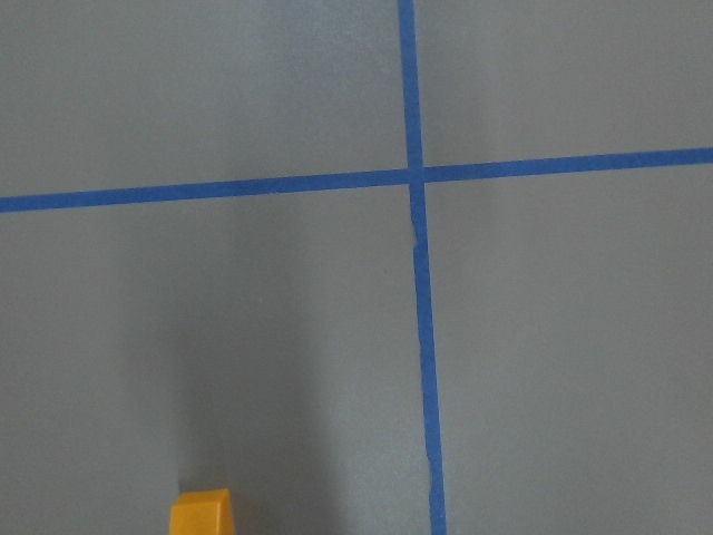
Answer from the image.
**Question:** What's the z-distance of the point at 38,215 from the camera?
**Answer:** 336 mm

**Question:** Distance between the point at 165,70 and the point at 517,112 please
**Answer:** 231 mm

**Question:** Where along the depth axis is the point at 517,112, counting from the camera?
**Answer:** 335 mm

**Question:** depth from camera for the point at 644,501
**Answer:** 336 mm

**Question:** Depth to the point at 650,305, please.
**Answer:** 335 mm

**Question:** Where along the depth axis is the point at 492,264, counting from the camera?
**Answer:** 336 mm

**Question:** Any idea how far the point at 583,163 is from the point at 650,305?
**Answer:** 103 mm

**Question:** I want to know how far the point at 38,215 is from the point at 644,501.
**Answer:** 438 mm

